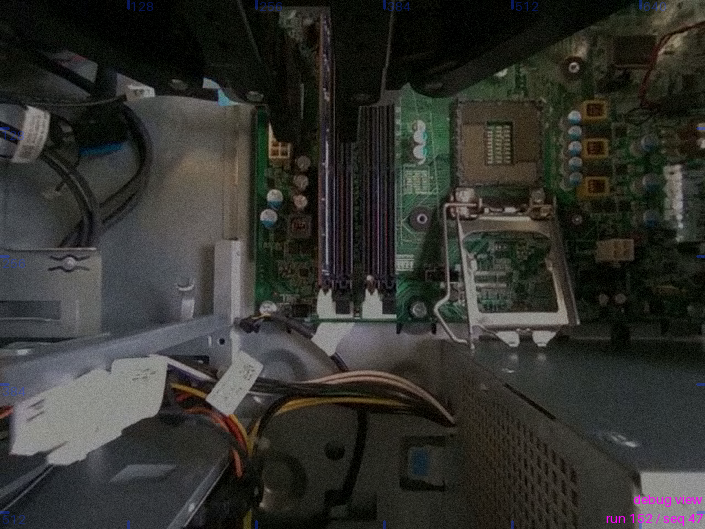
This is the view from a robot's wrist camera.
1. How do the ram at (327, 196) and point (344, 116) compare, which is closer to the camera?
Looks like point (344, 116).
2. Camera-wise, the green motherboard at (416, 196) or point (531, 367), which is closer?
Closer: point (531, 367)
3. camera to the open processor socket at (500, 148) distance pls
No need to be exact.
Its depth is about 21 cm.
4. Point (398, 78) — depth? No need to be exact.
11 cm or so.
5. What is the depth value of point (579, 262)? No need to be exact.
Roughly 21 cm from the viewpoint.
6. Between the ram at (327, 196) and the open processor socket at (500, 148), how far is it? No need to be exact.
approx 9 cm
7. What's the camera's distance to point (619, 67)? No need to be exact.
Looks like 21 cm.
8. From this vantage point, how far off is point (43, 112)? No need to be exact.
It's 18 cm away.
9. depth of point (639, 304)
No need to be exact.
Point (639, 304) sits about 21 cm away.
